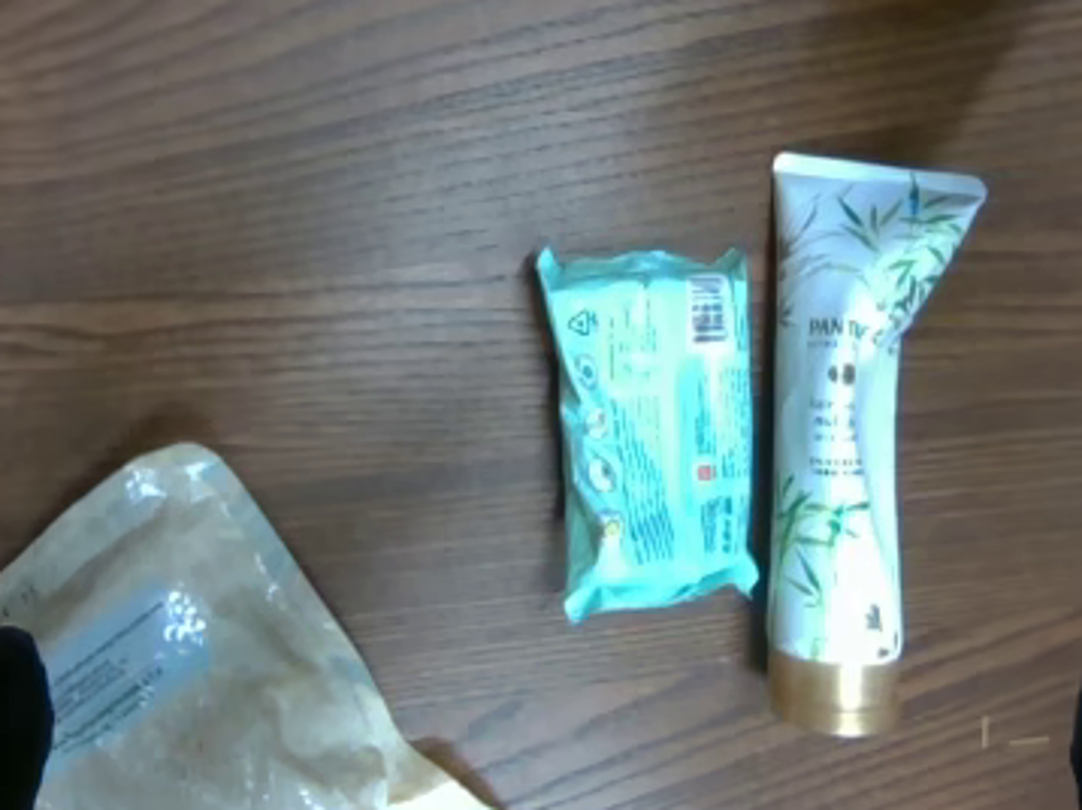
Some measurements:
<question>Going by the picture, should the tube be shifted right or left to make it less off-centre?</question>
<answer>Left</answer>
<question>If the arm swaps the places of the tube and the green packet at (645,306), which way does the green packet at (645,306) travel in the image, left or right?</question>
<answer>Right</answer>
